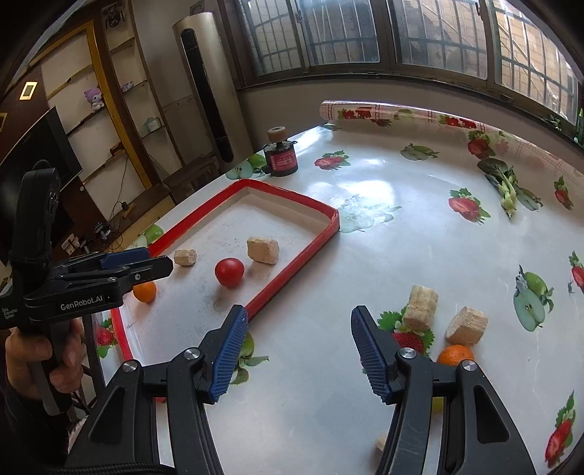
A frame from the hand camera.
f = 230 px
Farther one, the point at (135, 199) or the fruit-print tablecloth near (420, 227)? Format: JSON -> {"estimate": "point at (135, 199)"}
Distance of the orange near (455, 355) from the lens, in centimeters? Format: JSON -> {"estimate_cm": 12.9}
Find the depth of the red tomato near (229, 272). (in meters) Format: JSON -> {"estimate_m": 0.237}
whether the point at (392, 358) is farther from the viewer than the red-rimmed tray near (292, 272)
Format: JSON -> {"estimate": false}
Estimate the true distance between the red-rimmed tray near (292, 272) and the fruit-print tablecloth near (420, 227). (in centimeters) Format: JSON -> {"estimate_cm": 17.6}
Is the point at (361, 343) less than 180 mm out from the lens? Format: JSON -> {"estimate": true}
